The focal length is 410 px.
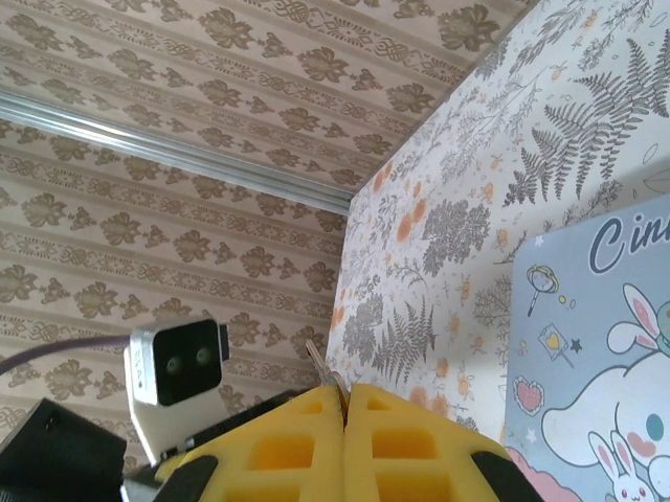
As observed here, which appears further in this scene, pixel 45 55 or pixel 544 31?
pixel 45 55

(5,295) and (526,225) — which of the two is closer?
(526,225)

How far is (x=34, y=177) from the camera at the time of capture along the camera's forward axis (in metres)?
0.764

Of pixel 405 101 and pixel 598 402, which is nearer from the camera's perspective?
pixel 598 402

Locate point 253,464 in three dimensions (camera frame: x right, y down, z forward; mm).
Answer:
(-14, 35, 67)

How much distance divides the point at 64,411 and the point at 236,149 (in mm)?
660

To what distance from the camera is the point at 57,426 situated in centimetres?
23.0

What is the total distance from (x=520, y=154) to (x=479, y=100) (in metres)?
0.122

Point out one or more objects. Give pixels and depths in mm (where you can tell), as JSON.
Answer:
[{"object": "tin", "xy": [597, 345], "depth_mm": 161}, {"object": "key", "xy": [318, 366]}]

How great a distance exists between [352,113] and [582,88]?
40.4cm

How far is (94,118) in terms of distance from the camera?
79.1cm

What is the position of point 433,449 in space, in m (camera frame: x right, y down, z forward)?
(0.016, 0.033, 0.067)

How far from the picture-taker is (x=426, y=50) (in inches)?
20.28

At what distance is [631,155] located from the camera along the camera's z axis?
0.252 meters

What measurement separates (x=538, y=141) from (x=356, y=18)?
28.1 centimetres

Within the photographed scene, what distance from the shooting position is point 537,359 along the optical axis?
18.8 cm

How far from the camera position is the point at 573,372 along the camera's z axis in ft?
0.552

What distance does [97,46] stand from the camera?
1.983 ft
